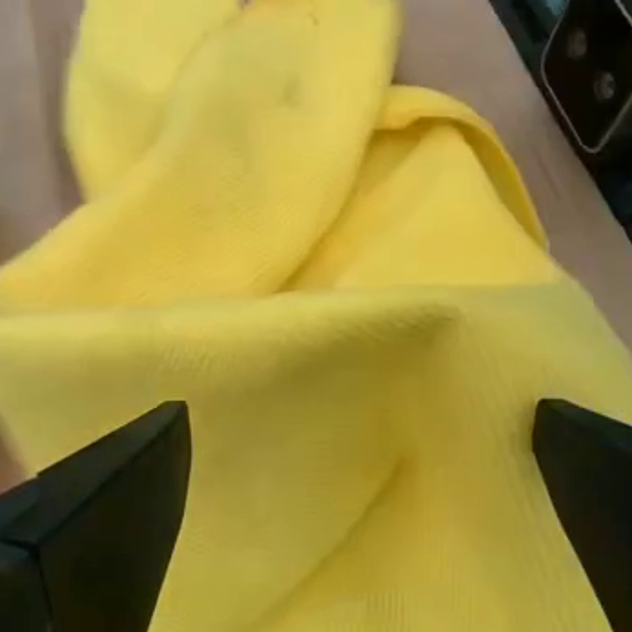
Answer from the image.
fingertip distance (the yellow towel at column 295, row 275): 8 cm
